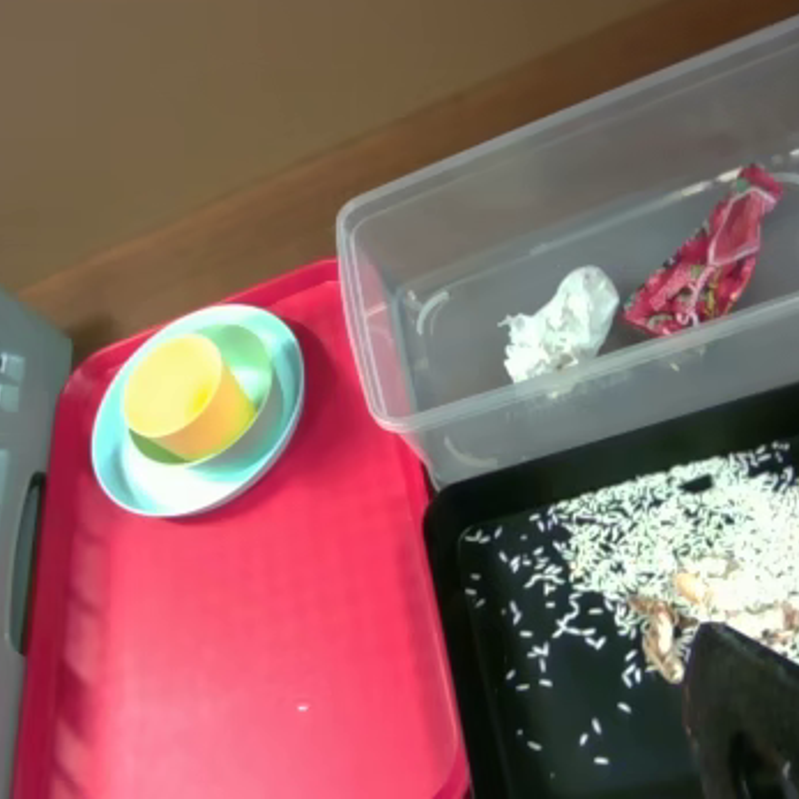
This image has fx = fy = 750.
Taken left-right from the claw, the yellow cup is located 90 millimeters left.
In the gripper's forward direction, the gap from the tips to the yellow cup measures 352 millimeters.
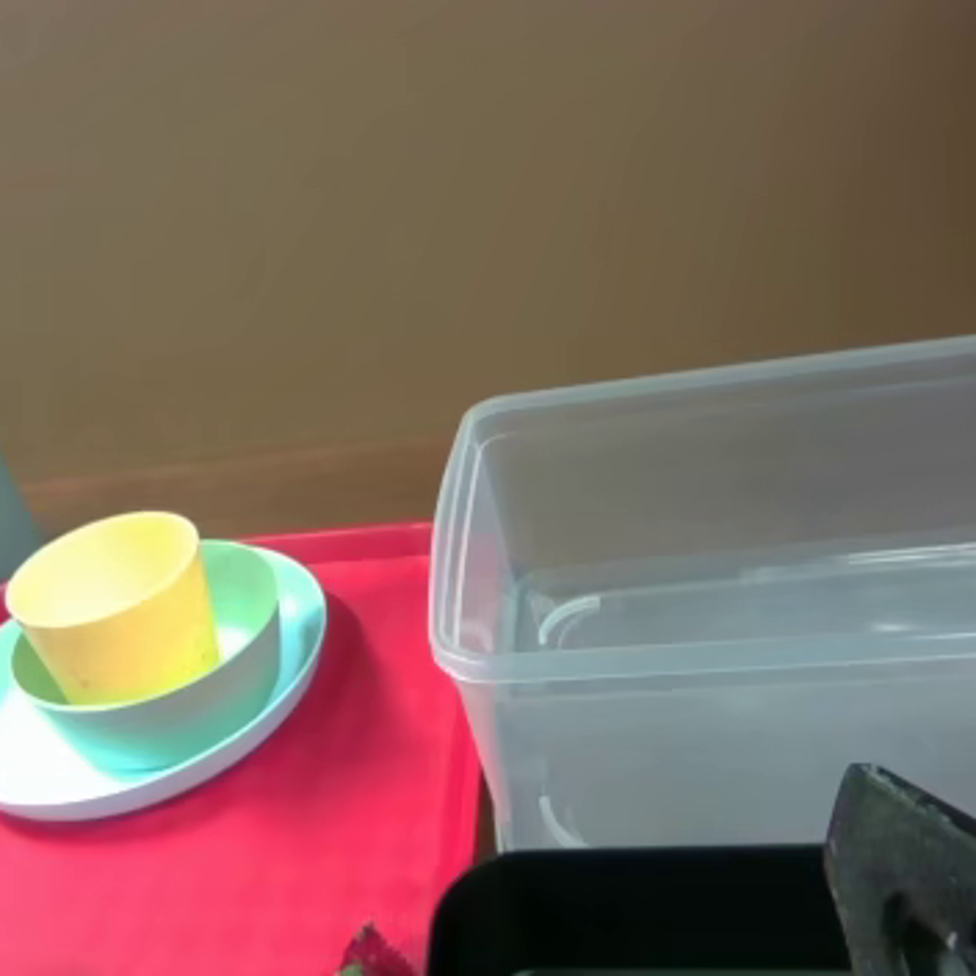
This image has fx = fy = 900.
Taken left-right from the claw, the pale blue plate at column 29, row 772 is located 157 millimeters left.
In the gripper's forward direction, the gap from the tips to the pale blue plate measures 217 millimeters.
